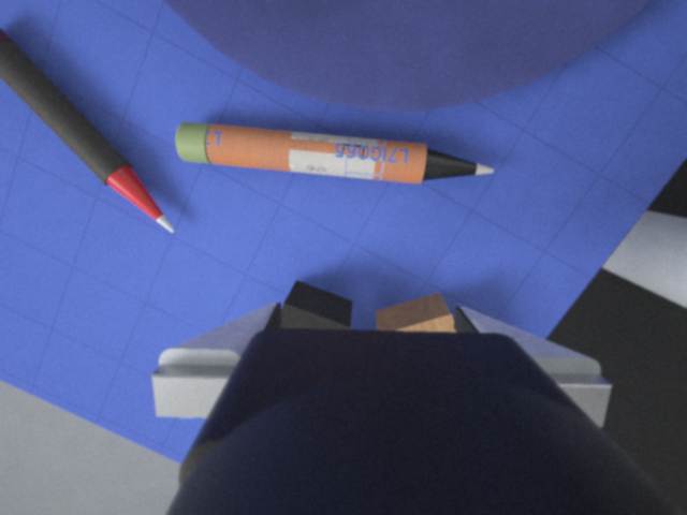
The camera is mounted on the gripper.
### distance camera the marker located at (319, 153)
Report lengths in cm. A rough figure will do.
17 centimeters

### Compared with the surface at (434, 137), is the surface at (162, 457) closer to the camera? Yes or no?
no

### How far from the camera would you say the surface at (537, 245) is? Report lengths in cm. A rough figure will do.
20 centimeters

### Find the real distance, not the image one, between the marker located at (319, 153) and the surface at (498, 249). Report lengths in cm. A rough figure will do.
10 centimeters

